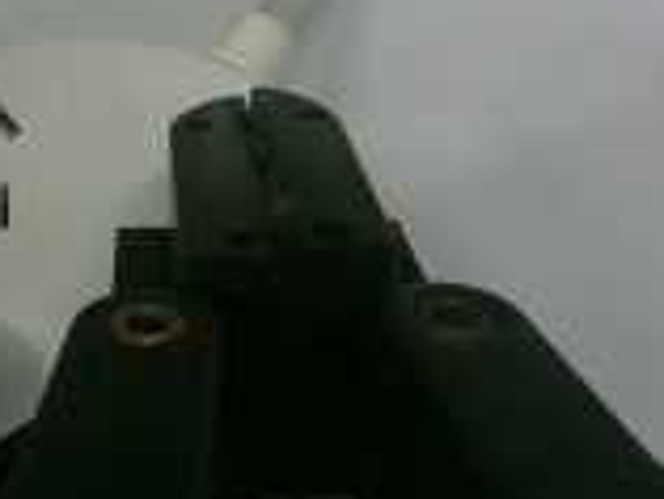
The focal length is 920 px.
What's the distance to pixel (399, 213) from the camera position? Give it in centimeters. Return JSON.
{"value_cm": 14}
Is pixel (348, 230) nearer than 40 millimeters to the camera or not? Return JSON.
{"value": false}
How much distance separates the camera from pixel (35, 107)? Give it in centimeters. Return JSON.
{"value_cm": 13}
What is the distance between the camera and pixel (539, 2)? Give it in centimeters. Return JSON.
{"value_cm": 15}
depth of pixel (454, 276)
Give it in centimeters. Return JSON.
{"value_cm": 14}
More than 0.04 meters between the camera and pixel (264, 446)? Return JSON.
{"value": true}
